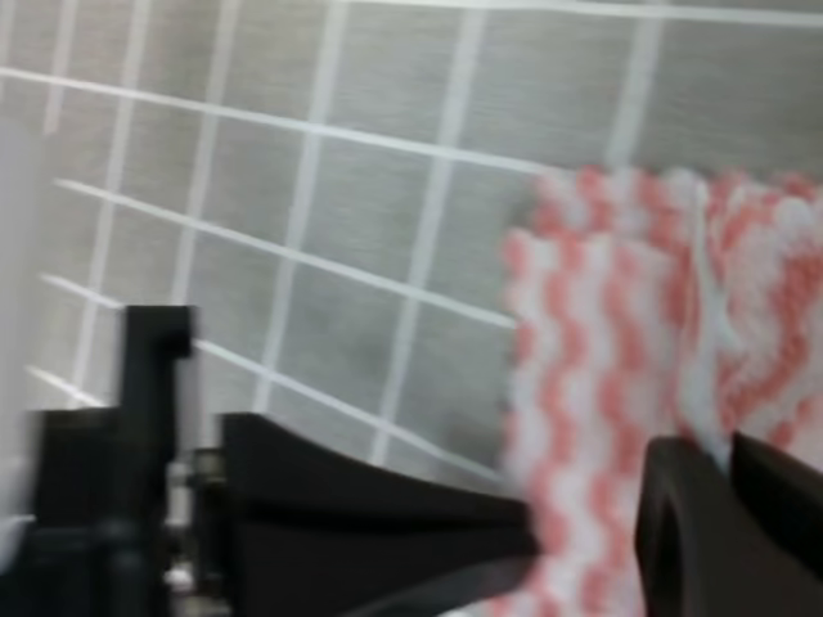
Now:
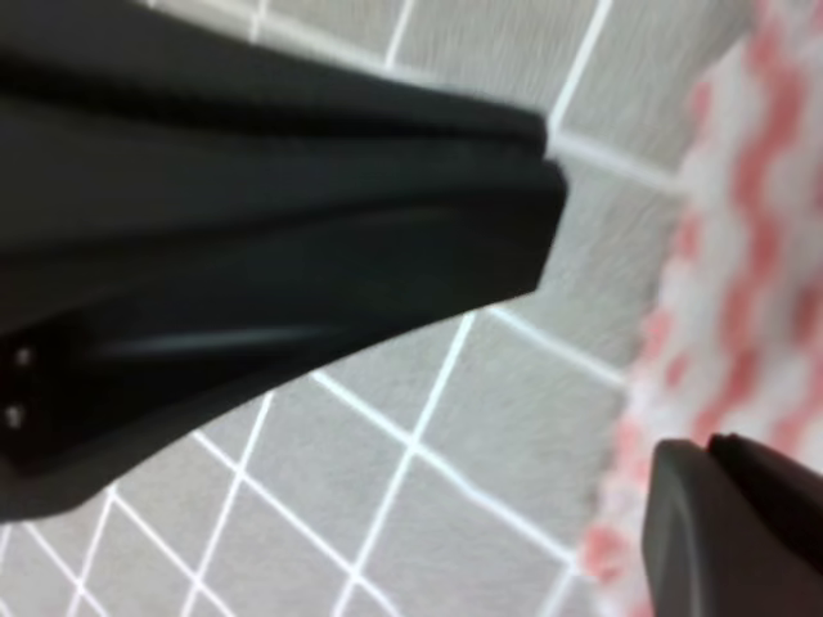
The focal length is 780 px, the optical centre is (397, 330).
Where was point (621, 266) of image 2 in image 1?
[482, 385]
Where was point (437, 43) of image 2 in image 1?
[329, 228]
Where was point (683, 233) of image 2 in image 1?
[520, 355]
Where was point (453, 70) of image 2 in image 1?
[343, 247]
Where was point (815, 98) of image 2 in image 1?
[591, 246]
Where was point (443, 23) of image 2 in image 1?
[331, 214]
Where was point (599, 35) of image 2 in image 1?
[441, 214]
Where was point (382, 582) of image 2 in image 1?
out of view
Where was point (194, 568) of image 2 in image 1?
out of view
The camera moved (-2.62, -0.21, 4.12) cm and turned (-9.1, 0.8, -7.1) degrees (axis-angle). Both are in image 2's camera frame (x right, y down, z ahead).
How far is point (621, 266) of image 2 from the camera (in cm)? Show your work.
Match in image 1: (482, 385)
Lens distortion: small
Without the rotation = (482, 385) rotated by (9.1, -0.8, 7.1) degrees = (471, 271)
Disparity in x = 471 - 621 = -150 px
Pixels from centre = 471 - 397 = 74 px
Depth = (focal length * move right - pixels from centre * move ahead) / disparity = (780 * (-2.62) - 74 * 4.12) / (-150) = (-2043.6 - 304.88) / (-150) = -2348.48 / (-150) = 15.7 cm
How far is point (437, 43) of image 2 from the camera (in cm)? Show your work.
Match in image 1: (329, 228)
Lens distortion: small
Without the rotation = (329, 228) rotated by (9.1, -0.8, 7.1) degrees = (337, 90)
Disparity in x = 337 - 437 = -100 px
Pixels from centre = 337 - 397 = -60 px
Depth = (focal length * move right - pixels from centre * move ahead) / disparity = (780 * (-2.62) - (-60) * 4.12) / (-100) = (-2043.6 - (-247.2)) / (-100) = -1796.4 / (-100) = 18.0 cm
